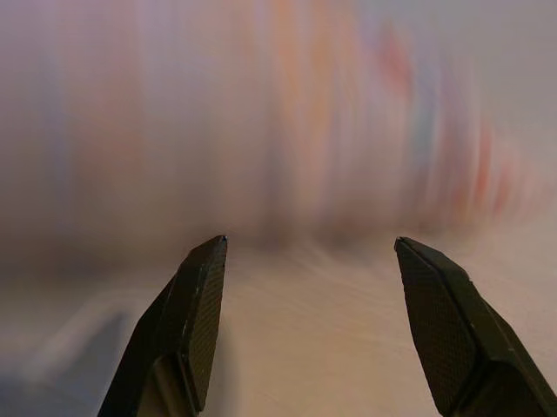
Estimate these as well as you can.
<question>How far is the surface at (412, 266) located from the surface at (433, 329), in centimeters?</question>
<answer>Approximately 1.6 centimeters.</answer>
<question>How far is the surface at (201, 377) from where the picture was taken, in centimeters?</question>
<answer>Depth: 7.7 centimeters.</answer>
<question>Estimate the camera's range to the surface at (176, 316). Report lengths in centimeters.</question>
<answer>7.2 centimeters from the camera.</answer>
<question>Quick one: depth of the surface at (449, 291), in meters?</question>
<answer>0.077 meters, roughly.</answer>
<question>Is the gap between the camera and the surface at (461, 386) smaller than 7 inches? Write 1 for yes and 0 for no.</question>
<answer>1</answer>
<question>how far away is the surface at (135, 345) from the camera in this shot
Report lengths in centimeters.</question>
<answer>About 6.7 centimeters.</answer>
